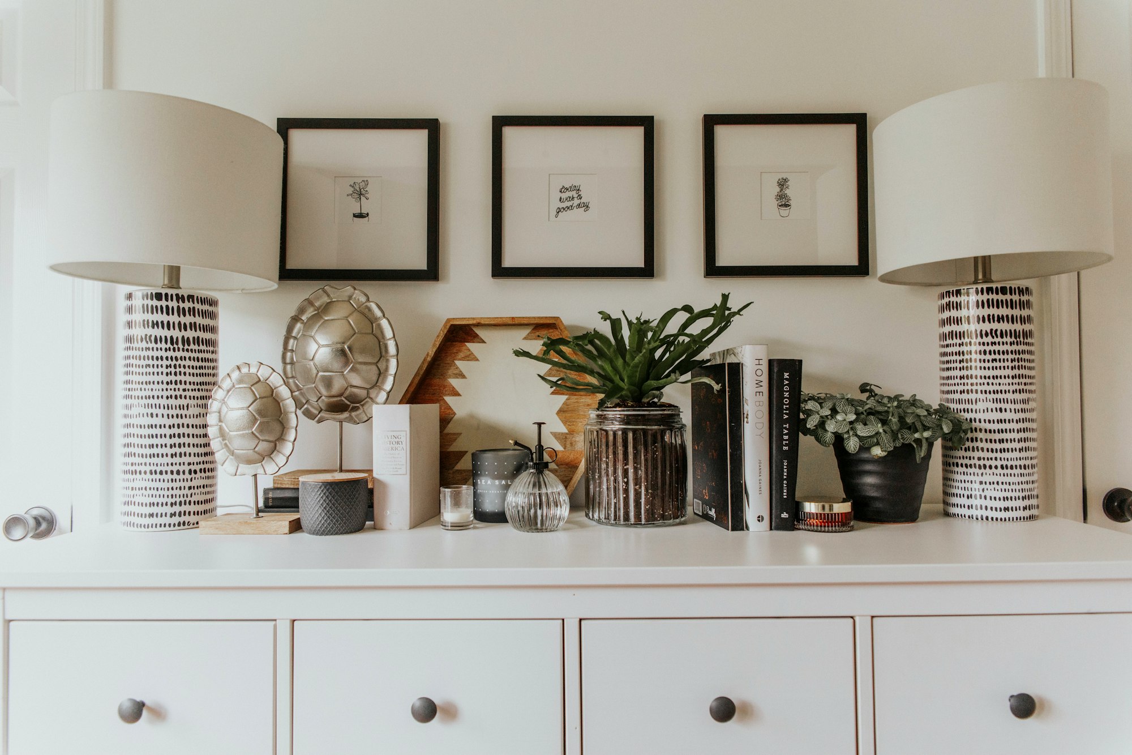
Input: What is the longest dimension of the white book at (754, 432) (inches)?
Output: Approximately 10.3 inches.
Input: I need the width of the small framed botanical sketch at (785, 195). In inches, please.
Output: Approximately 11.4 inches.
Input: From this photo, how wide is the wooden hexagonal tray (inches)?
Output: Approximately 12.7 inches.
Input: Along whichever side is longest, how long is the black book at (784, 439) (inches)?
Output: Approximately 9.4 inches.
Input: real length of the table lamp at (988, 238) (inches)?
Output: Approximately 23.8 inches.
Input: Given the table lamp at (988, 238) and the small framed botanical sketch at (785, 195), return the one farther from the camera.
Output: The small framed botanical sketch.
